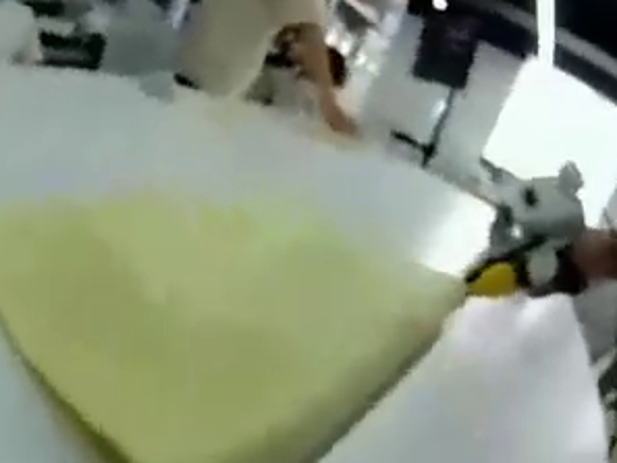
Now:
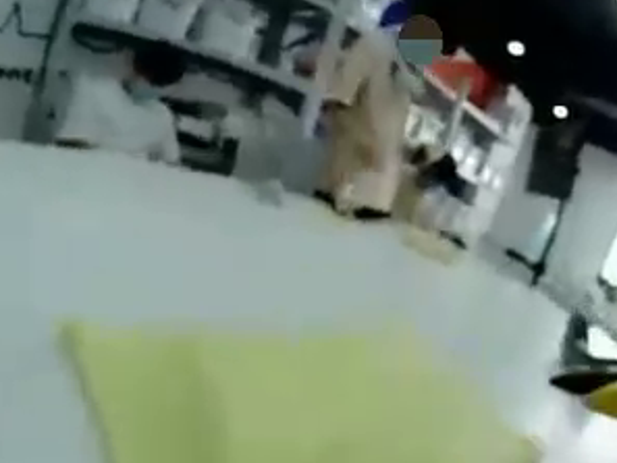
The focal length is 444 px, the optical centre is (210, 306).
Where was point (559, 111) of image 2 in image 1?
[439, 2]
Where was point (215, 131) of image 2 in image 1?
[77, 29]
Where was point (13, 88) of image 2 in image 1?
out of view
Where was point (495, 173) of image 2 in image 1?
[369, 57]
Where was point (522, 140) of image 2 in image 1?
[400, 27]
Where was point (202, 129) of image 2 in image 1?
[63, 28]
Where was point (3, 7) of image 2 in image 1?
out of view
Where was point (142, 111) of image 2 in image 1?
[1, 15]
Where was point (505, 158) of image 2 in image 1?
[379, 44]
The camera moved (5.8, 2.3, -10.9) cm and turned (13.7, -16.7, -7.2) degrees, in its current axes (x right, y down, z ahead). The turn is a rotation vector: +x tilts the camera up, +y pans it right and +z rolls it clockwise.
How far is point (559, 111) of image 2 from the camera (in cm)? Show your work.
Match in image 1: (439, 2)
Lens distortion: too large to triangulate
Depth by eye ≈ 381.9 cm
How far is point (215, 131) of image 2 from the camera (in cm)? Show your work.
Match in image 1: (77, 29)
Lens distortion: too large to triangulate
Depth by eye ≈ 259.4 cm
